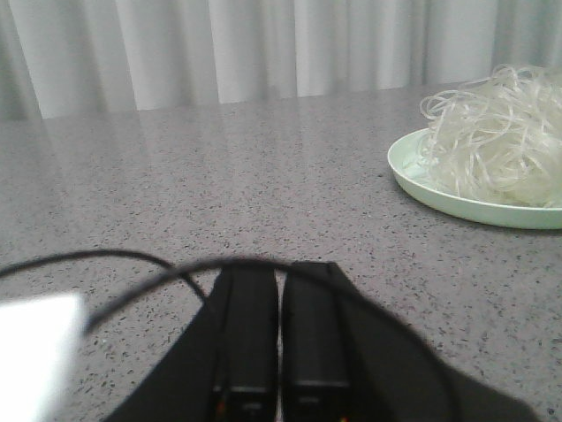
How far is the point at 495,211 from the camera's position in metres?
0.27

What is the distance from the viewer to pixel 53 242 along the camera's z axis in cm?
32.1

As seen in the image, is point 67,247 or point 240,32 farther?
point 240,32

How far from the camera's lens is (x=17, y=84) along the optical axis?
68.0 centimetres

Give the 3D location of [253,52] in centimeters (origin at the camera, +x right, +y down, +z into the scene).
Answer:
(-4.4, -24.7, 66.9)

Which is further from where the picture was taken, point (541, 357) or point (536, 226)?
point (536, 226)

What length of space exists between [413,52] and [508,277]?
522 mm

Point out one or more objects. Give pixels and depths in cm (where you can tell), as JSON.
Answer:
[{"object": "vermicelli", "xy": [497, 135], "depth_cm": 27.8}, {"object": "pale green plate", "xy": [440, 196], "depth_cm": 29.5}, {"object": "thin black cable", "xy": [110, 254]}]

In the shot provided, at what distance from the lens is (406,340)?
7.8 centimetres

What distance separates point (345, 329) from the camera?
85 millimetres

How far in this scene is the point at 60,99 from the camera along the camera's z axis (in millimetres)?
674

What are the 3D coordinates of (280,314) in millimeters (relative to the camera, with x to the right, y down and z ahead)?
(0, 23, 98)

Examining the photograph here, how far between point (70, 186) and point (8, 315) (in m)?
0.20

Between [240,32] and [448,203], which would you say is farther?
[240,32]

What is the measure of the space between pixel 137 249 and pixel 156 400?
0.25m

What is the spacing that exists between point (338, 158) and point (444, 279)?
0.662ft

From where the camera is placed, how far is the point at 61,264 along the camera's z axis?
0.961 ft

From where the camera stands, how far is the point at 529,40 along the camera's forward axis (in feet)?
2.23
